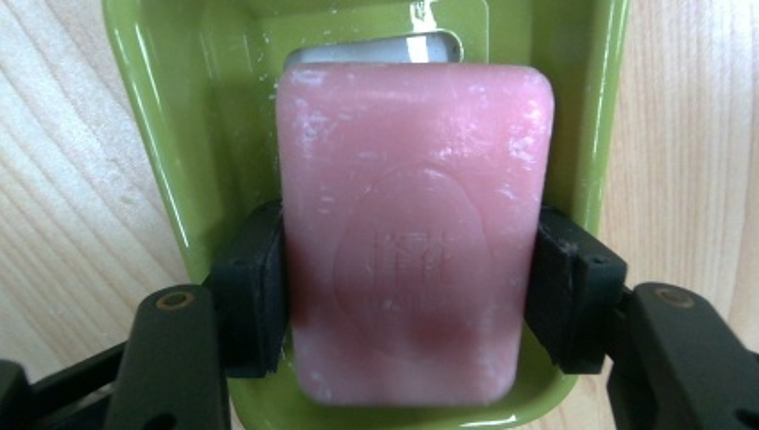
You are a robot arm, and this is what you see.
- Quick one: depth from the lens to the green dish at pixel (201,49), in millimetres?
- 81 mm or so.
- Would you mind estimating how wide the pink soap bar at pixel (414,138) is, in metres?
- roughly 0.048 m
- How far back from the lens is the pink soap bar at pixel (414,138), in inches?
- I'd say 2.7 in.
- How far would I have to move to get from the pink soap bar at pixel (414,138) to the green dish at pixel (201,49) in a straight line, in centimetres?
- ~5.0 cm
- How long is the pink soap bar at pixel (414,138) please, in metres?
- It measures roughly 0.069 m.
